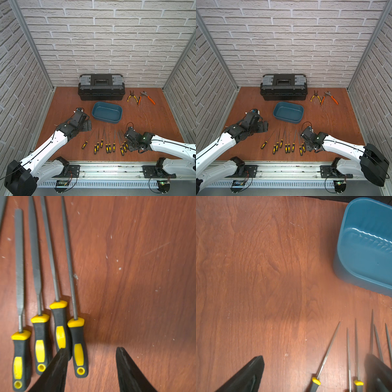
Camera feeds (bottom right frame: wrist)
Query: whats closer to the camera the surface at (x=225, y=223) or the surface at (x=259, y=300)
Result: surface at (x=259, y=300)
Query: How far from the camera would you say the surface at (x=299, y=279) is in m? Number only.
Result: 0.247
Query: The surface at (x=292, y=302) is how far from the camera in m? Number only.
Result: 0.238
